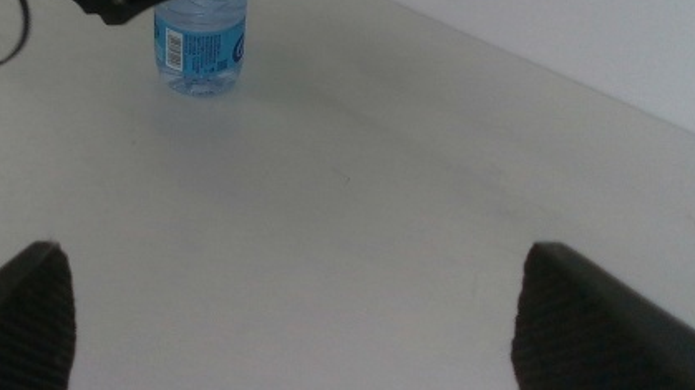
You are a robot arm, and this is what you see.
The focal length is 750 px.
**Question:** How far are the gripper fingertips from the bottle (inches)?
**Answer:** 15.2

